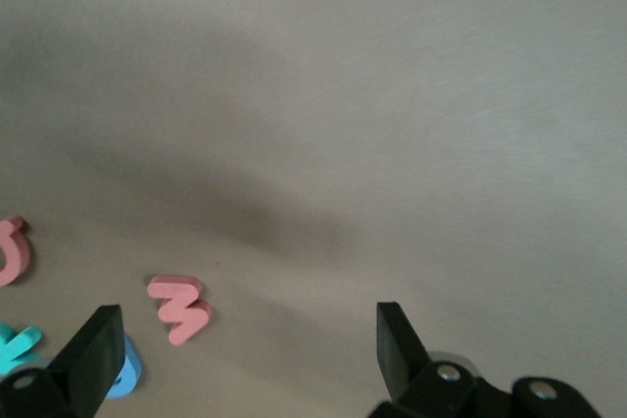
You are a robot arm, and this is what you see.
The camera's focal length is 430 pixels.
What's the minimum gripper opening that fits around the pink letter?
2.3 centimeters
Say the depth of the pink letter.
21.4 centimeters
